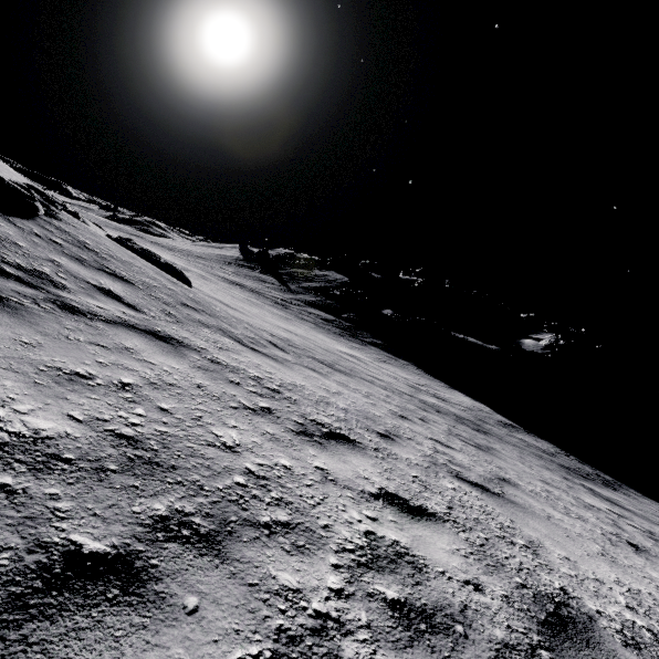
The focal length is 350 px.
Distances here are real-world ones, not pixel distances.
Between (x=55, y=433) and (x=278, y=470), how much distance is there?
1.26 metres

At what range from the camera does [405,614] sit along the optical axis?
165cm

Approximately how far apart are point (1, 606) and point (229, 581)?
2.24 ft

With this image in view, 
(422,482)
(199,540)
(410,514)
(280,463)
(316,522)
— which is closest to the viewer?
(199,540)

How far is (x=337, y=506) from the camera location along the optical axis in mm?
2294

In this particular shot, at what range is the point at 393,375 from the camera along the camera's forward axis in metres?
19.8

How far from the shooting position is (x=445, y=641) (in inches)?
63.1

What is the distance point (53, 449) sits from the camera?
4.91ft

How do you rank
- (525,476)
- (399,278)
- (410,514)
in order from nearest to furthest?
(410,514) → (525,476) → (399,278)

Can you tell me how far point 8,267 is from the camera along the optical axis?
338cm

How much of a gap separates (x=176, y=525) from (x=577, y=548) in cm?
467

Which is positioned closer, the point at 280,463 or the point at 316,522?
the point at 316,522

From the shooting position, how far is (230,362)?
174 inches

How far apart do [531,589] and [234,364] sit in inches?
138

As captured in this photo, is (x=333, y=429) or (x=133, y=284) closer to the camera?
(x=333, y=429)

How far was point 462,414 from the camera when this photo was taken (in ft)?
55.3

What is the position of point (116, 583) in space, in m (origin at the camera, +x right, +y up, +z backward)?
(-0.68, -0.81, -1.12)

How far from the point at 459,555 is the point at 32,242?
5.66m

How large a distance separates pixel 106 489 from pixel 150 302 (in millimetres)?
4304

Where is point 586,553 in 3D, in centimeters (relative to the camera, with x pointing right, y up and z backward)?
(293, -255, -410)

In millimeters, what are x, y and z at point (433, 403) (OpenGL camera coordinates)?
(4503, -3191, -15392)

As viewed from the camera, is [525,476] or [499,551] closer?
[499,551]

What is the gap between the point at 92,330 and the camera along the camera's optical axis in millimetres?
3035
